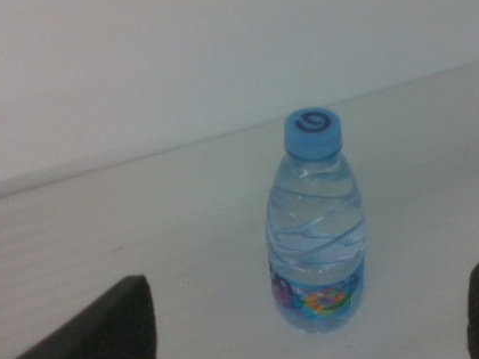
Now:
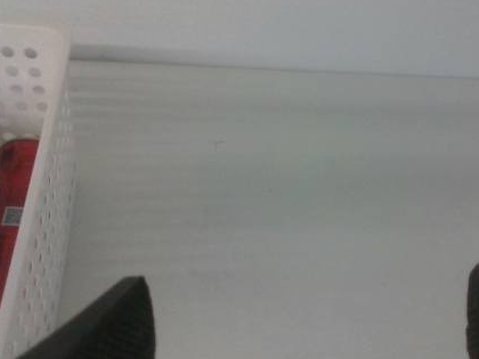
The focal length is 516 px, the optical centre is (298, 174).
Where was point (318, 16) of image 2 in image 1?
[190, 81]
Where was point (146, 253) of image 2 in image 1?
out of view
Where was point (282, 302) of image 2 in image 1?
out of view
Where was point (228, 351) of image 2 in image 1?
out of view
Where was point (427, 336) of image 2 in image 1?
out of view
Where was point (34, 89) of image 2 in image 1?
out of view
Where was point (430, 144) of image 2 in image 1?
[356, 174]
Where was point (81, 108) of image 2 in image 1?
out of view
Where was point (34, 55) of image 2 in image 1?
out of view
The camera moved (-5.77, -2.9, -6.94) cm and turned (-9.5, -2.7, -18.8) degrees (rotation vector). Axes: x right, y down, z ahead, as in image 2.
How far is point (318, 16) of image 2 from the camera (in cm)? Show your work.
In image 1: (190, 81)
Lens distortion: small
With the camera's turn undone = (190, 81) rotated by (9.5, 2.7, 18.8) degrees = (261, -36)
Parallax in x = 261 − 318 = -57 px
Pixels from centre = 261 − 298 = -37 px
Depth = (focal length × move right − pixels from centre × move ahead) ÷ parallax = (516 × (-5.77) − (-37) × (-6.94)) ÷ (-57) = (-2977.32 − 256.78) ÷ (-57) = -3234.1 ÷ (-57) = 56.7 cm
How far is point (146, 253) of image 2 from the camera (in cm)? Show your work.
In image 1: out of view, so can't triangulate
Depth ≈ 44.6 cm
